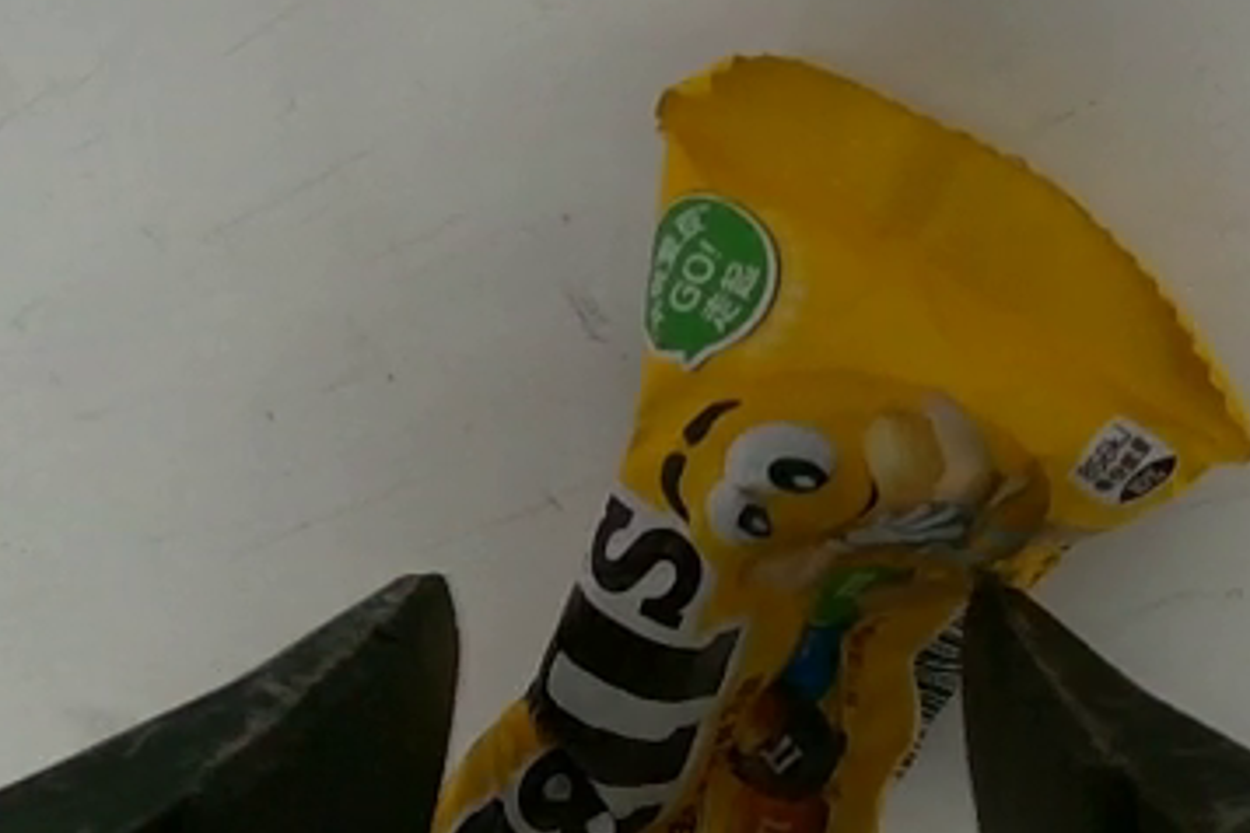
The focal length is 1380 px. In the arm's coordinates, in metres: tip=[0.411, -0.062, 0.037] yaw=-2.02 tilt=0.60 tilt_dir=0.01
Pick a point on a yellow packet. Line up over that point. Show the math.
Yellow packet: at (915, 379)
Going straight down, the gripper lands at: (704, 616)
Error right in the picture: about 0.024 m
Error up in the picture: about 0.033 m
Picture right, in the arm's axes = (cos(yaw), sin(yaw)) = (cos(-2.02), sin(-2.02)) = (-0.434, -0.901)
Picture up, in the arm's axes = (-sin(yaw), cos(yaw)) = (0.901, -0.434)
Move = error right * picture right + error up * picture up = 0.024 * (-0.434, -0.901) + 0.033 * (0.901, -0.434) = (0.019, -0.036) m
Goal = tip + move = (0.411, -0.062) + (0.019, -0.036) = (0.430, -0.098) m
Distance to move = sqrt(0.019^2 + (-0.036)^2) = 0.041 m
Lined up before the move (within 0.02 m)? 0.041 >= 0.02, so no
